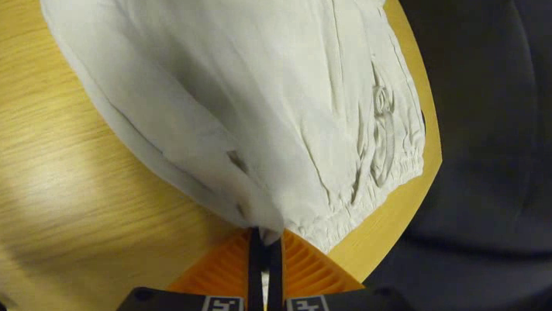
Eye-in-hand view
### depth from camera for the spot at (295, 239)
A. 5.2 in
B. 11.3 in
A

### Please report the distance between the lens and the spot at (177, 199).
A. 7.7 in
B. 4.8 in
B

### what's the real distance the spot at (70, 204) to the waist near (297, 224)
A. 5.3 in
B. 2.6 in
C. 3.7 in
A

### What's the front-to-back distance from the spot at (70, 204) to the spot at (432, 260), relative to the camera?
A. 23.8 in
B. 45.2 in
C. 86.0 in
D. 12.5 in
D

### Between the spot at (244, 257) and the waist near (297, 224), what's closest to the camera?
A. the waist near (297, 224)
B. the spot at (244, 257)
B

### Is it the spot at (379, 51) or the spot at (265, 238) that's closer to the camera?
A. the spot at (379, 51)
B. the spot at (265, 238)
B

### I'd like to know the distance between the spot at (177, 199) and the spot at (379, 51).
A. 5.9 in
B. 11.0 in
B

